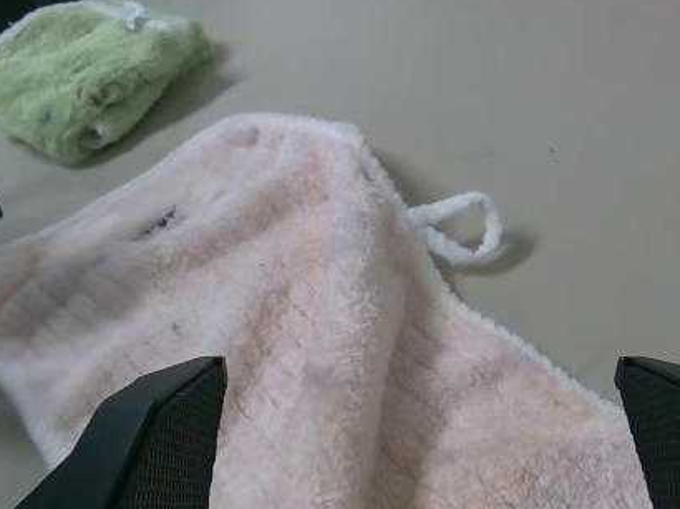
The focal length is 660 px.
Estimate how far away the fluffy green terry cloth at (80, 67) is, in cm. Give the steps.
True size ≈ 12.9 cm
Endpoints: (8, 132), (146, 10)
Apparent size = √((146 − 8)² + (132 − 10)²) = 184 px
Depth = focal length × true size / apparent size = 660 × 12.9 / 184 = 46.3 cm
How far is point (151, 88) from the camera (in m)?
0.456
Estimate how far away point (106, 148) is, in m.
0.445
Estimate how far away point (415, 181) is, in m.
0.332
